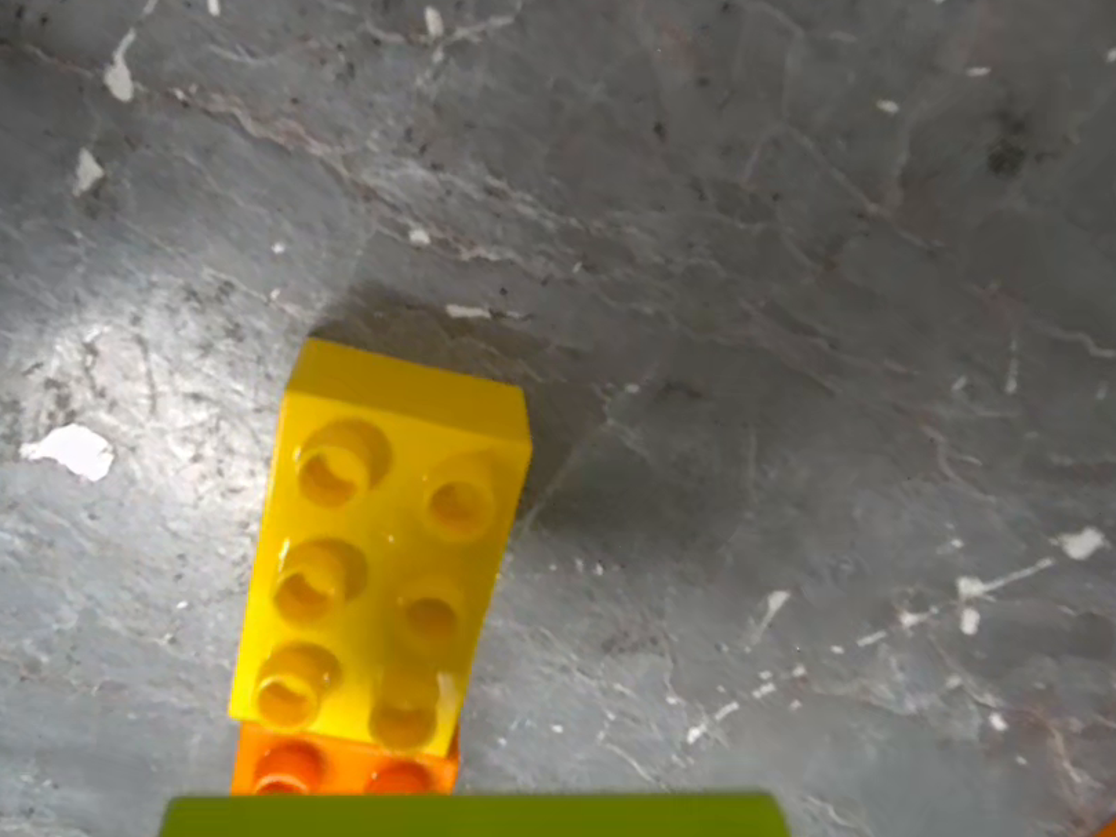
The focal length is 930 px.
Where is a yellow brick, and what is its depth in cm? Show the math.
Position in the image: (382, 549)
Edges: (333, 736), (421, 366)
Span in pixels = √((421 − 333)² + (736 − 366)²) = 380 px
Physical span ≈ 5.0 cm
Distance = focal length × physical span / span in pixels = 930 × 5.0 / 380 = 12.2 cm
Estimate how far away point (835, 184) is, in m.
0.12
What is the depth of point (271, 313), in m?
0.13
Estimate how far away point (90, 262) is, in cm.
12.6
